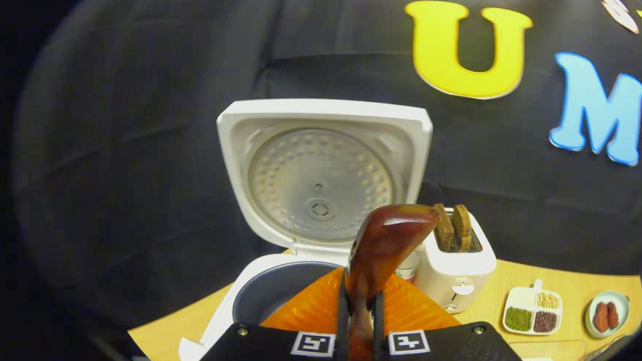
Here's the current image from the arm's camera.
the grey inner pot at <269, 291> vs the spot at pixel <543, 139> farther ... The spot at pixel <543, 139>
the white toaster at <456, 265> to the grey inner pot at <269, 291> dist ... 27.2 cm
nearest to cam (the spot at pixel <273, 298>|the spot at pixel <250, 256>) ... The spot at pixel <273, 298>
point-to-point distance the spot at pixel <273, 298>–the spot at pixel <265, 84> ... 75.4 cm
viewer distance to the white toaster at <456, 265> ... 28.3 cm
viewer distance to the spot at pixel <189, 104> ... 77.3 cm
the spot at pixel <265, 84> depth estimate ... 76.4 cm
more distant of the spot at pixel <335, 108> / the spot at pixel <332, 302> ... The spot at pixel <335, 108>
